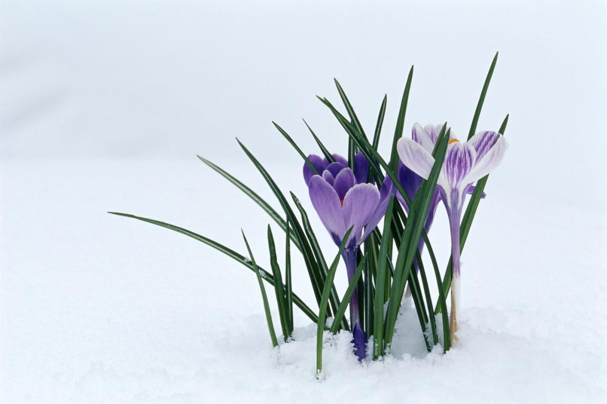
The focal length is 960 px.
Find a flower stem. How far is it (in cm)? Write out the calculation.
Position in the image: (455, 270)
Opposite edges: (454, 341), (455, 207)
Size in the image = √((455 − 454)² + (341 − 207)²) = 134 px
Real size ≈ 7.0 cm
Distance from the camera = focal length × real size / size in the image = 960 × 7.0 / 134 = 50.1 cm
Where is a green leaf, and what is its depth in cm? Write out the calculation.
Position in the image: (413, 235)
Opposite edges: (386, 345), (444, 126)
Size in the image = √((444 − 386)² + (345 − 126)²) = 227 px
Real size ≈ 11.7 cm
Distance from the camera = focal length × real size / size in the image = 960 × 11.7 / 227 = 49.5 cm
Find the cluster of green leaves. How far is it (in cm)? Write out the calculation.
Position in the image: (377, 248)
Opposite edges: (271, 327), (495, 62)
Size in the image = √((495 − 271)² + (327 − 62)²) = 347 px
Real size ≈ 19.3 cm
Distance from the camera = focal length × real size / size in the image = 960 × 19.3 / 347 = 53.4 cm
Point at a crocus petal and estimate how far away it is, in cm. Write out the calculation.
Position in the image: (327, 207)
Opposite edges: (314, 176), (340, 242)
Size in the image = √((340 − 314)² + (242 − 176)²) = 71 px
Real size ≈ 3.6 cm
Distance from the camera = focal length × real size / size in the image = 960 × 3.6 / 71 = 48.7 cm
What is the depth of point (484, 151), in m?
0.485
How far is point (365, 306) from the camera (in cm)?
54.0
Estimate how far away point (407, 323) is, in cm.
57.3
